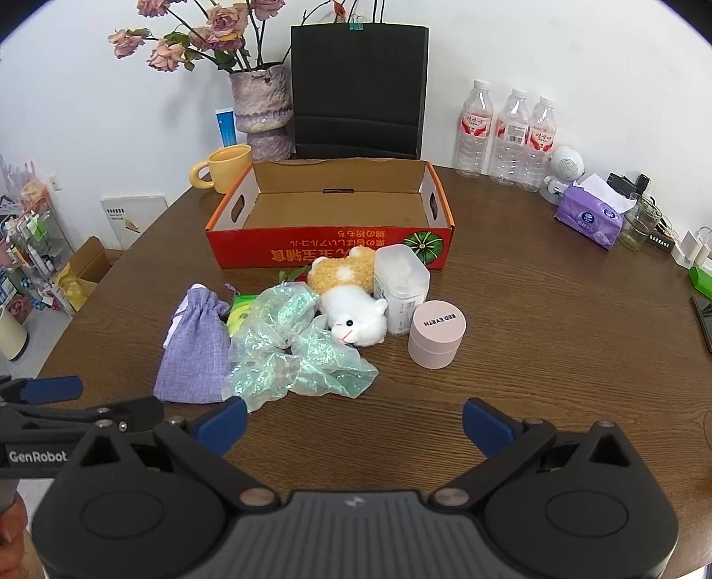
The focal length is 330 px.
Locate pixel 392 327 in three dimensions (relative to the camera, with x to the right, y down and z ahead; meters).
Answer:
(0.040, 0.006, 0.366)

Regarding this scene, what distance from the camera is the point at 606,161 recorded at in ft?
1.773

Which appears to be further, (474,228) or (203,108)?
(203,108)

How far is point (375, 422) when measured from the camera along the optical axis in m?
0.315

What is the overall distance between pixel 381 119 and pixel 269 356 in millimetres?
488

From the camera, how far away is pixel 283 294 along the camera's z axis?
13.18 inches

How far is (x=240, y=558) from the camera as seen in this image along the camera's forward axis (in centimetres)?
3.8

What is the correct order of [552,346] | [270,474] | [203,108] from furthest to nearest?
[203,108]
[552,346]
[270,474]

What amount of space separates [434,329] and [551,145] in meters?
0.544

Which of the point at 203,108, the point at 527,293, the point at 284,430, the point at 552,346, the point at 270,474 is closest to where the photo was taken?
the point at 270,474

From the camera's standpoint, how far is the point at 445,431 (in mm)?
307

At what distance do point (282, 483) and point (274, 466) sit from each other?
19mm

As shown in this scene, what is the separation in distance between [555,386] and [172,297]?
1.702 ft

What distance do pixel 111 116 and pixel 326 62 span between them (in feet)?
2.749

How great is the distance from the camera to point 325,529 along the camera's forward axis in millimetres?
47

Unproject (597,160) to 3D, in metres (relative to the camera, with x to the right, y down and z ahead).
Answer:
(0.560, -0.375, 0.547)

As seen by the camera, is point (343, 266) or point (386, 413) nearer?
point (386, 413)

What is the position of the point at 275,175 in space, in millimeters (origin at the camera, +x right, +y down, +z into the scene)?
(-151, -275, 567)

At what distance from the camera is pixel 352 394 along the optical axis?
0.324 meters

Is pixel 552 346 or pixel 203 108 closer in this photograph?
pixel 552 346

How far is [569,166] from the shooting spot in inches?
20.99

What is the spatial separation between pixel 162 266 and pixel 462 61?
0.693m

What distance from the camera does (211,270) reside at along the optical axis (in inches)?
18.06
